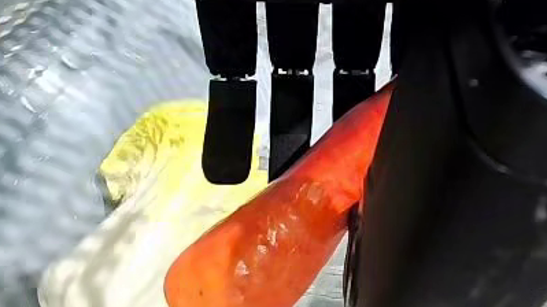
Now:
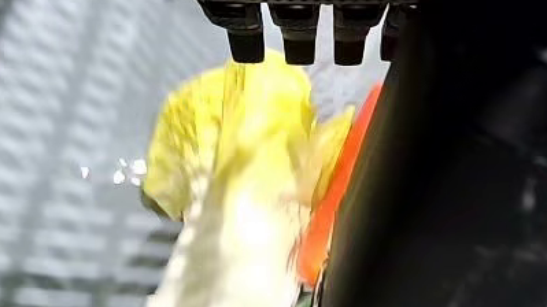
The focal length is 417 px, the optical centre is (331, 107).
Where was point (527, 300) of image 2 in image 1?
on the gripper
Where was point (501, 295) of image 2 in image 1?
on the gripper
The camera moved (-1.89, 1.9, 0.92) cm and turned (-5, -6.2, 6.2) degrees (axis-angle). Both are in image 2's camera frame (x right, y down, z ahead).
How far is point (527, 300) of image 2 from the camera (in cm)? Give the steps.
In image 1: it moves with the camera, so can't triangulate
Estimated depth ≈ 7.0 cm
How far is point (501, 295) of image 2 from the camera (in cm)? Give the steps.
In image 1: it moves with the camera, so can't triangulate
Estimated depth ≈ 7.0 cm
